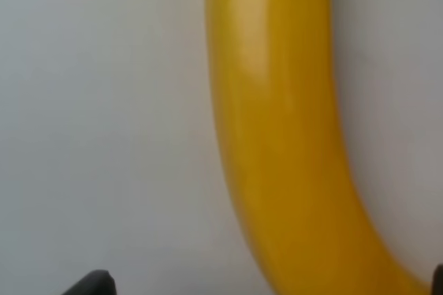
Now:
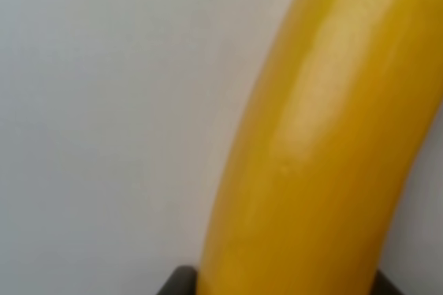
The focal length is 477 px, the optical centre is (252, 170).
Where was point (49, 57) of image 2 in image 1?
[118, 83]
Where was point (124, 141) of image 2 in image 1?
[176, 139]
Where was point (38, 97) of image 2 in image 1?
[112, 112]
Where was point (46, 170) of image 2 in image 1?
[122, 165]
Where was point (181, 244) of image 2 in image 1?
[224, 213]
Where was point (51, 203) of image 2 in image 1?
[127, 189]
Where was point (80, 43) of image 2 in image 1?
[139, 71]
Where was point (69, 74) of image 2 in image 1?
[133, 94]
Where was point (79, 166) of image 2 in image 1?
[145, 160]
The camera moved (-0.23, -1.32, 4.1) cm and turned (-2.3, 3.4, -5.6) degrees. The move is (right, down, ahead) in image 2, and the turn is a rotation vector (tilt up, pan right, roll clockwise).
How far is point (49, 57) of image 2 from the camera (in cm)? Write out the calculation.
In image 1: (118, 83)
Lens distortion: small
Corrected for the turn = (118, 83) rotated by (2.3, -3.4, 5.6) degrees = (96, 47)
Disparity in x = 96 - 49 = 47 px
Pixels from centre = 96 - 252 = -156 px
Depth = (focal length * move right - pixels from centre * move ahead) / disparity = (477 * (-0.23) - (-156) * 4.1) / 47 = (-109.71 - (-639.6)) / 47 = 529.89 / 47 = 11.3 cm
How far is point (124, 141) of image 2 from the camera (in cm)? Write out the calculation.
In image 1: (176, 139)
Lens distortion: small
Corrected for the turn = (176, 139) rotated by (2.3, -3.4, 5.6) degrees = (151, 110)
Disparity in y = 110 - 141 = -31 px
Pixels from centre = 110 - 170 = -60 px
Depth = (focal length * move down - pixels from centre * move ahead) / disparity = (477 * (-1.32) - (-60) * 4.1) / (-31) = (-629.64 - (-246)) / (-31) = -383.64 / (-31) = 12.4 cm
